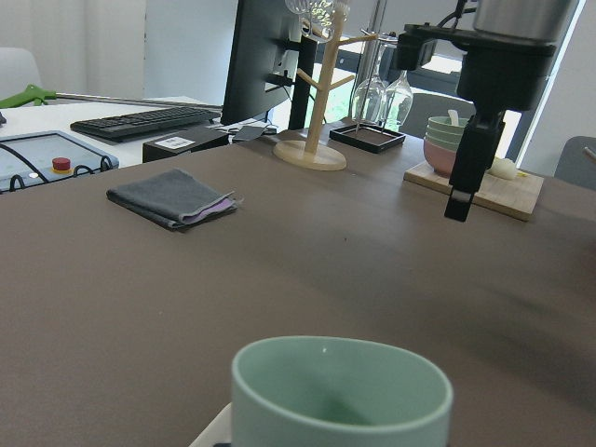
<question>Checking: how far is pixel 529,358 from my camera right now?</question>
<answer>41.4 cm</answer>
<question>Could you work out the distance between pixel 126,411 and pixel 553,183?</question>
<answer>108.6 cm</answer>
<question>How much distance lies between pixel 514,272 and pixel 244,204, point to point?</question>
<answer>37.7 cm</answer>
<question>Is pixel 244,204 farther from the camera than pixel 553,183, or is it the other way around?</question>
<answer>pixel 553,183</answer>
<question>Relative to the camera, is pixel 126,411 nearer than pixel 187,284? Yes or no?</question>
<answer>yes</answer>
